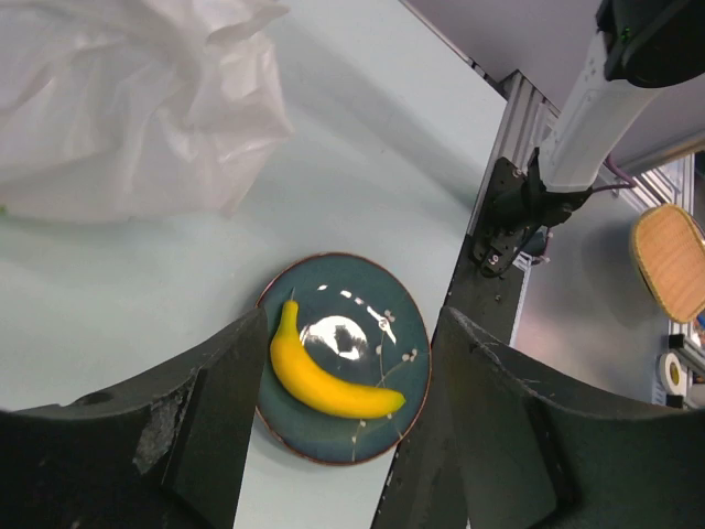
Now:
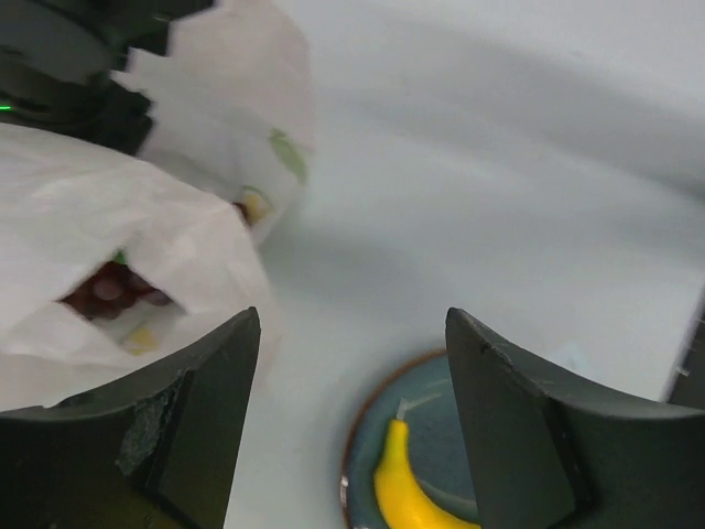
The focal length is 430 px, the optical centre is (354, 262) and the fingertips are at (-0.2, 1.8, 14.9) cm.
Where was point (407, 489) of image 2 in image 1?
[295, 350]
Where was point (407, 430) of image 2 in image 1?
[297, 308]
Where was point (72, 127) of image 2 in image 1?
out of view
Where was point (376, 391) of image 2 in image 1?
[276, 277]
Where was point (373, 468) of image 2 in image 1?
[272, 335]
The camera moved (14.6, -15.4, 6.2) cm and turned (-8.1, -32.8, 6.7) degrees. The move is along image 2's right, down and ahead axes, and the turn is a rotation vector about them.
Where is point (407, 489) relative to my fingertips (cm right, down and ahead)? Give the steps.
In image 1: (295, 350)
Lens distortion: small
Without the rotation = (295, 350) rotated by (8.1, 32.8, -6.7) degrees = (561, 283)
Disparity in y = 283 - 489 = -206 px
Pixels from centre = 283 - 262 = 21 px
Depth = (focal length × move down - pixels from centre × move ahead) / disparity = (430 × (-15.4) - 21 × 6.2) / (-206) = (-6622 - 130.2) / (-206) = -6752.2 / (-206) = 32.8 cm
Right of the camera ≈ 4.1 cm
Down from the camera ≈ 17.6 cm
From the fingertips = (right, down, depth) - fingertips = (4.1, 17.6, 32.8) - (-0.2, 1.8, 14.9) = (4.3, 15.8, 17.9) cm
Between the fingers? no
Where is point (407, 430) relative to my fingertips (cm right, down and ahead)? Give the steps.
In image 1: (297, 308)
Lens distortion: small
Without the rotation = (297, 308) rotated by (8.1, 32.8, -6.7) degrees = (559, 238)
Disparity in y = 238 - 430 = -192 px
Pixels from centre = 238 - 262 = -24 px
Depth = (focal length × move down - pixels from centre × move ahead) / disparity = (430 × (-15.4) - (-24) × 6.2) / (-192) = (-6622 - (-148.8)) / (-192) = -6473.2 / (-192) = 33.7 cm
Right of the camera = (x - centre x) × depth / focal length = (407 - 354) × 33.7 / 430 = 4.2 cm
Down from the camera = (y - centre y) × depth / focal length = (430 - 262) × 33.7 / 430 = 13.2 cm
From the fingertips = (right, down, depth) - fingertips = (4.2, 13.2, 33.7) - (-0.2, 1.8, 14.9) = (4.4, 11.4, 18.8) cm
Between the fingers? no
